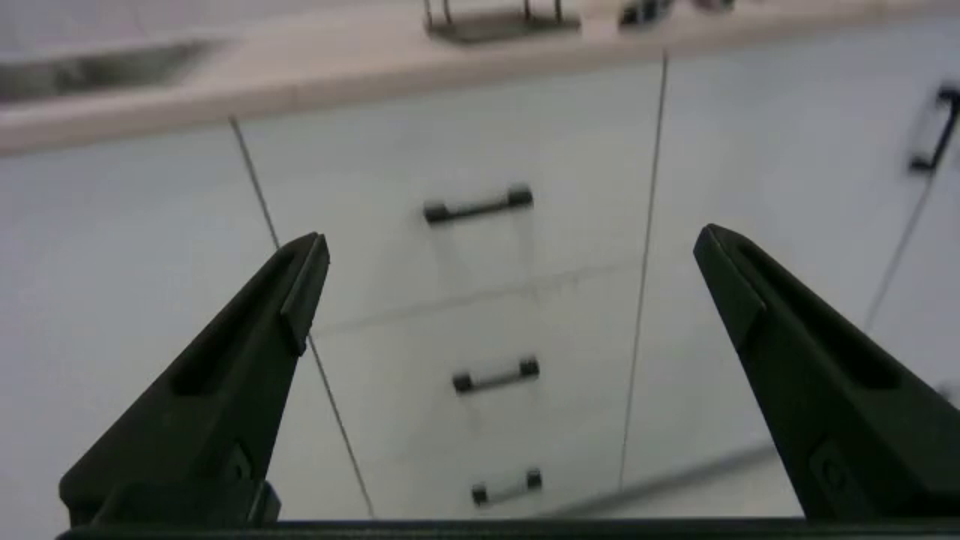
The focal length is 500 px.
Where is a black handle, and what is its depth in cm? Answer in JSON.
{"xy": [518, 200], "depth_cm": 46.6}
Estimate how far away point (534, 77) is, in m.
0.428
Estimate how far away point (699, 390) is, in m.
0.729
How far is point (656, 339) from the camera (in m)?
0.643
